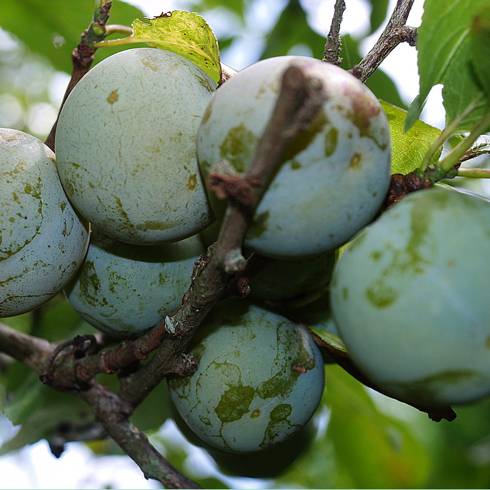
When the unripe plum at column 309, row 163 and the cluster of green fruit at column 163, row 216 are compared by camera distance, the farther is the cluster of green fruit.
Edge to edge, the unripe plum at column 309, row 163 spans 0.03 m.
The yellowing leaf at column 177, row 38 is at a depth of 0.16 m.
